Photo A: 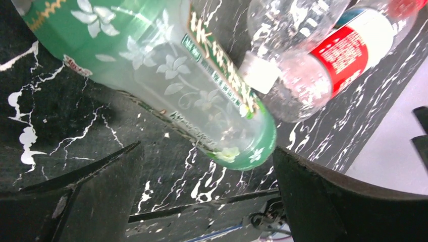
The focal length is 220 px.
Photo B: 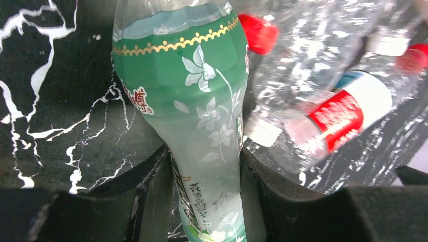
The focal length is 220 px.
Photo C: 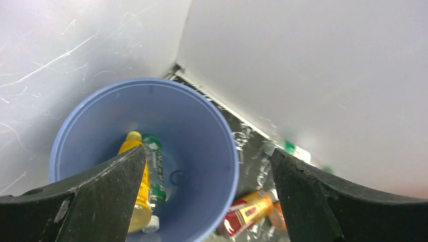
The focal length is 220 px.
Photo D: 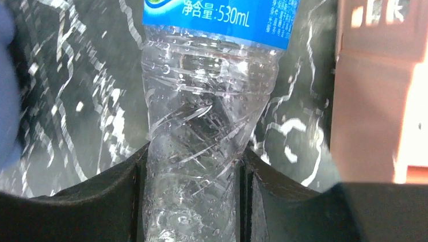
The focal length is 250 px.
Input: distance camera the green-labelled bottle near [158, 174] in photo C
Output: around 17.3 inches
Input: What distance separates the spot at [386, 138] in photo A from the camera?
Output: around 22.0 inches
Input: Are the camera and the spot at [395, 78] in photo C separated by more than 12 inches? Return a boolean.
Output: true
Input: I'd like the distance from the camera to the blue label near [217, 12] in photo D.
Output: around 3.2 inches
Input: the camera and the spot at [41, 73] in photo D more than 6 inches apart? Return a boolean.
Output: true
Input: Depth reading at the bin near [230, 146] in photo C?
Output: around 14.3 inches
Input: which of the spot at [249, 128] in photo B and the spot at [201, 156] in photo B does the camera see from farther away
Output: the spot at [249, 128] in photo B
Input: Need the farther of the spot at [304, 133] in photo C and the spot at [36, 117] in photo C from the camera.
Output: the spot at [304, 133] in photo C
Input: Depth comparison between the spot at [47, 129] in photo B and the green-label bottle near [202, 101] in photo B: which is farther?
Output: the spot at [47, 129] in photo B
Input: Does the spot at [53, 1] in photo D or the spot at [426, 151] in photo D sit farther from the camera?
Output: the spot at [53, 1] in photo D
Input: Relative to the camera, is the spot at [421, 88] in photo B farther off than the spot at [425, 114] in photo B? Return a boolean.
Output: false
